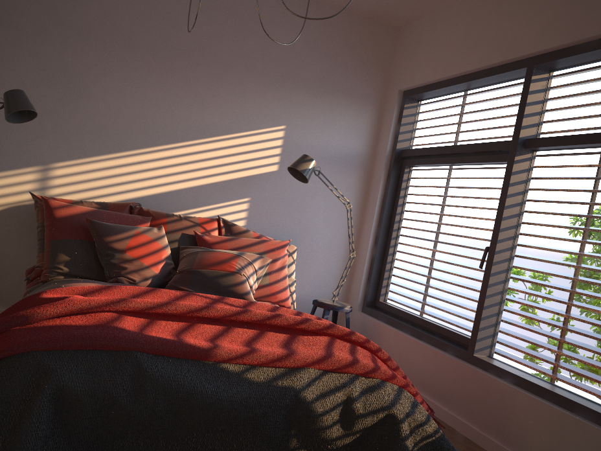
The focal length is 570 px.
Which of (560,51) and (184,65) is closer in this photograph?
(560,51)

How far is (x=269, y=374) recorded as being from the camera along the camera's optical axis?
8.42ft

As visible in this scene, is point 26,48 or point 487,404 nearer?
point 487,404

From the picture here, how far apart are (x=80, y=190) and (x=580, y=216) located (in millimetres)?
3397

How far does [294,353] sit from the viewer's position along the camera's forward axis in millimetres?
2662

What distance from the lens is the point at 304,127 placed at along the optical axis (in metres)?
4.92

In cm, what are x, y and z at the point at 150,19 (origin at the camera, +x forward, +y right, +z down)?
(441, -113, -155)

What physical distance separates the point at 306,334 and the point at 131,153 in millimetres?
2291

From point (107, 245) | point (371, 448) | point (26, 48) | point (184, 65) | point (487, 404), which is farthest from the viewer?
point (184, 65)

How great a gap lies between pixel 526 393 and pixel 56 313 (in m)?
2.44

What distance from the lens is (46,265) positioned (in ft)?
11.8

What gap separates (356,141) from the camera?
16.7 ft

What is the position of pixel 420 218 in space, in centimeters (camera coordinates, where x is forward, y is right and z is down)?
(466, 97, -6)

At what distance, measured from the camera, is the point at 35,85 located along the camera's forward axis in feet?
13.7

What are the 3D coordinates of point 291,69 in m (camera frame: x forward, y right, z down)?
(4.84, -0.07, -1.28)

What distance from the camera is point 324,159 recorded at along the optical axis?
5010mm

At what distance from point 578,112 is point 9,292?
4.00m

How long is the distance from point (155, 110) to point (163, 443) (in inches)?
112

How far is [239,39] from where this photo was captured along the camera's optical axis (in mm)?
4667

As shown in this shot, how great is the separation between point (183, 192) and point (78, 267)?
122cm

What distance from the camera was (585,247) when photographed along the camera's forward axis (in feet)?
10.3

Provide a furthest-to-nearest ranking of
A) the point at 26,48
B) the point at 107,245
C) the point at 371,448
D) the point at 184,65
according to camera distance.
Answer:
the point at 184,65
the point at 26,48
the point at 107,245
the point at 371,448

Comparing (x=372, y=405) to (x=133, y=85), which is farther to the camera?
(x=133, y=85)
